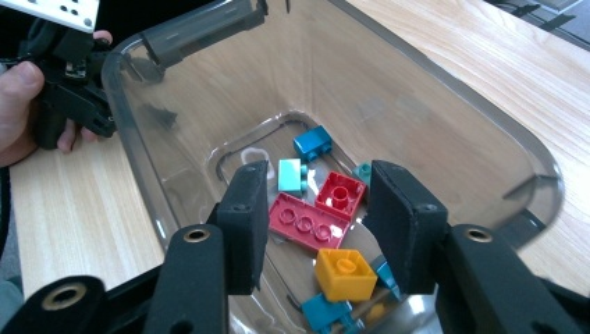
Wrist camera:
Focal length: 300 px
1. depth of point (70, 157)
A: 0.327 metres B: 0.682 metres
A
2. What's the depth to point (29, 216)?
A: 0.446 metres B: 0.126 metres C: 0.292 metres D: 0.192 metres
C
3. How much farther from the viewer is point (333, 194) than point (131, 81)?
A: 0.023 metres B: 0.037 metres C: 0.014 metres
B
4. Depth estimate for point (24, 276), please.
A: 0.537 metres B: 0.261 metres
B
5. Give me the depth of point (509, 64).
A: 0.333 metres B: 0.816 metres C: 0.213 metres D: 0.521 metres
A
